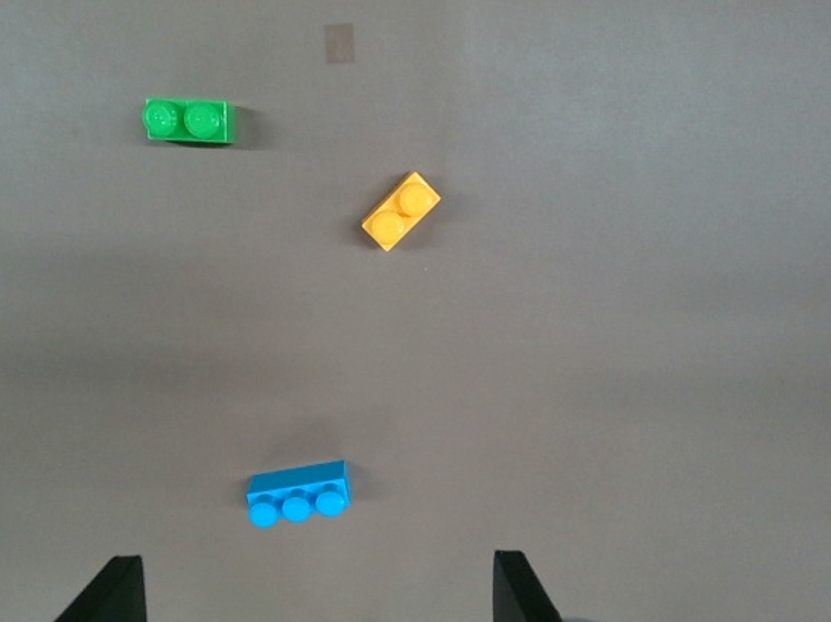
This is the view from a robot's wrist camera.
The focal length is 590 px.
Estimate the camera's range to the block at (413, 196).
~477 mm.

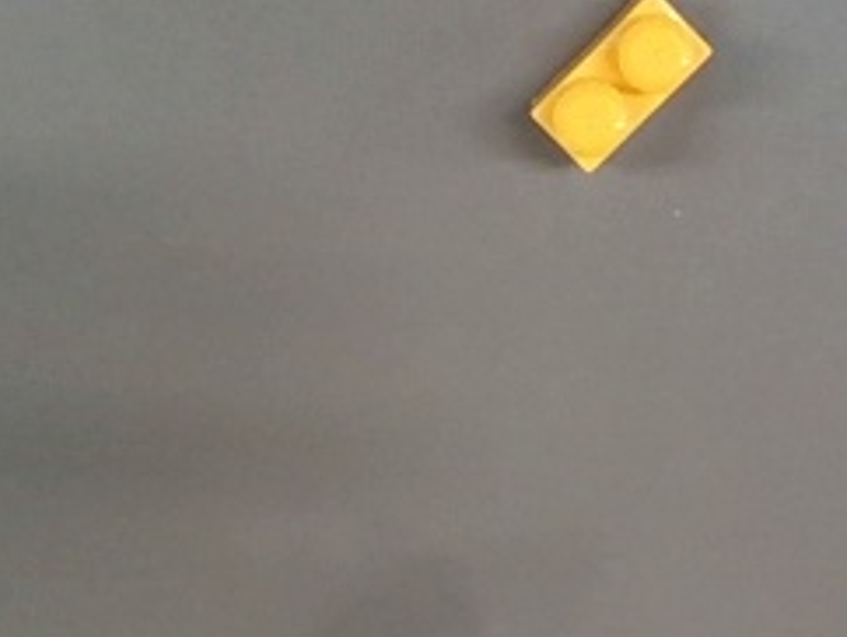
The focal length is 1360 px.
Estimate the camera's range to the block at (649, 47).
~478 mm.

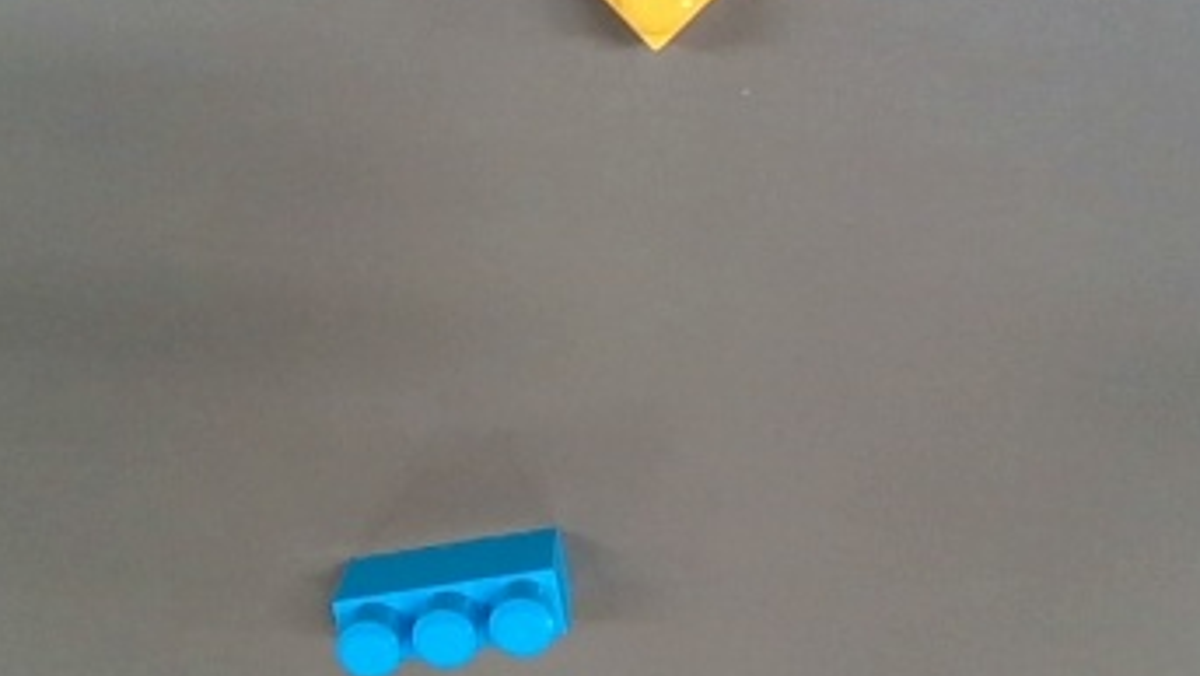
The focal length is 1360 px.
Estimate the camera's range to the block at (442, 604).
~559 mm.

